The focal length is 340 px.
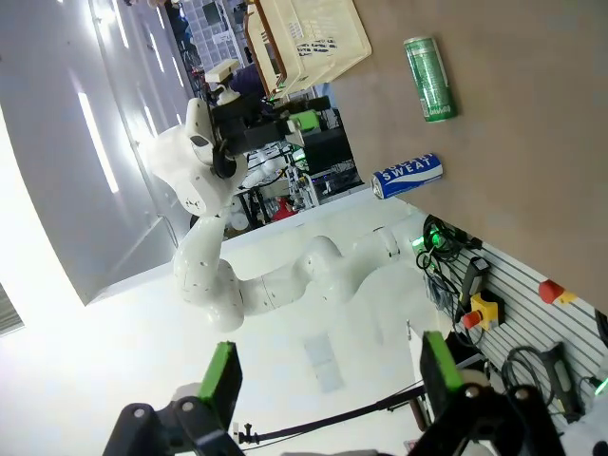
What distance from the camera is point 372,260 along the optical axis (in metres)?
0.976

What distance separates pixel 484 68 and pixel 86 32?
4.183m

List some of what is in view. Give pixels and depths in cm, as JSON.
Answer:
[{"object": "blue can", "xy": [406, 175], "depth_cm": 59.9}, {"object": "green can", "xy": [430, 78], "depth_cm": 45.4}]

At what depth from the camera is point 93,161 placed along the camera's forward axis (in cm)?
262.7

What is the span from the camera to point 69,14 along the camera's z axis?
2.416 m

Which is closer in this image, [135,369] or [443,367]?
[443,367]

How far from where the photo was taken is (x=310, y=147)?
10.581 ft

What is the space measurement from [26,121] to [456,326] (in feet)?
8.902

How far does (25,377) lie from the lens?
1.968 metres

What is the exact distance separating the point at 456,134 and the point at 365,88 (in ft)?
1.174

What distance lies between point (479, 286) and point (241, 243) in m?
1.434

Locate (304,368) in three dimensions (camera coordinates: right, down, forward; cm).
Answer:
(0.3, 92.7, 231.1)

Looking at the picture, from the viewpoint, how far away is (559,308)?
0.525 m

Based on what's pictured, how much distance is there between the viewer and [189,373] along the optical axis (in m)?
2.165

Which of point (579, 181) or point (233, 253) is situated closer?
point (579, 181)

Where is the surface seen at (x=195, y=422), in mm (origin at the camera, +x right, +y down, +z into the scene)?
(-35, 59, 95)

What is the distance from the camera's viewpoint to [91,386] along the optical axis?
2.080 m

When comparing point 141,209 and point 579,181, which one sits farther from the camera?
point 141,209
